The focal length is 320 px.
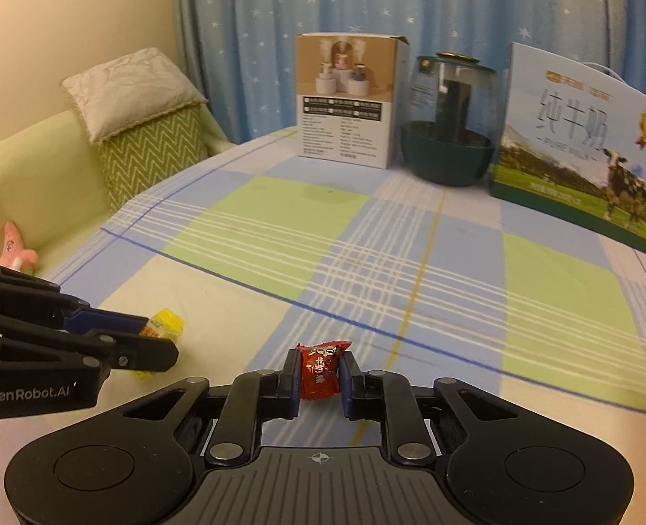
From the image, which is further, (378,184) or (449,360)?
(378,184)

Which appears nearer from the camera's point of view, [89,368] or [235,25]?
[89,368]

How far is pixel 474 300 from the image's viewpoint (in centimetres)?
21.9

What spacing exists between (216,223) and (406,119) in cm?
26.9

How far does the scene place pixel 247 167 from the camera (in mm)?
425

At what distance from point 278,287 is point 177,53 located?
144.5 cm

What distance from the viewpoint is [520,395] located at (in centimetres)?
15.5

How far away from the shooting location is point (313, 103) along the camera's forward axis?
15.79 inches

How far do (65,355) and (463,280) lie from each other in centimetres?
25.2

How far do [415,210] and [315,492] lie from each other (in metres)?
0.309

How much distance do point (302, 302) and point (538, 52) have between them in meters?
0.369

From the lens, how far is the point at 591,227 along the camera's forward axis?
306 millimetres

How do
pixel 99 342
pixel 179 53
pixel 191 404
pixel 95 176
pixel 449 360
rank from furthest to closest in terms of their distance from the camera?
1. pixel 179 53
2. pixel 95 176
3. pixel 449 360
4. pixel 99 342
5. pixel 191 404

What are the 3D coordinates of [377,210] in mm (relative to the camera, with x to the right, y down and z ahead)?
(55, -53, 322)

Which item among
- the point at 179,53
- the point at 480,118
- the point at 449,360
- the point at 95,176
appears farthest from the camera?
the point at 179,53

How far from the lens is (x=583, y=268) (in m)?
0.247

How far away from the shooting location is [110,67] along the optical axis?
2.629 ft

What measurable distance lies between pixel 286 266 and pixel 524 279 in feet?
0.661

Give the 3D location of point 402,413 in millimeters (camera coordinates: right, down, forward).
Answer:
(19, 36, 70)

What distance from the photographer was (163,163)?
3.080 feet

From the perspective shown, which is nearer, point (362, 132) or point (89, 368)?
point (89, 368)

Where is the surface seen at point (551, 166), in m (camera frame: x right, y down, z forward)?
(0.272, -0.119, 0.303)

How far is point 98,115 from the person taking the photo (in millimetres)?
753
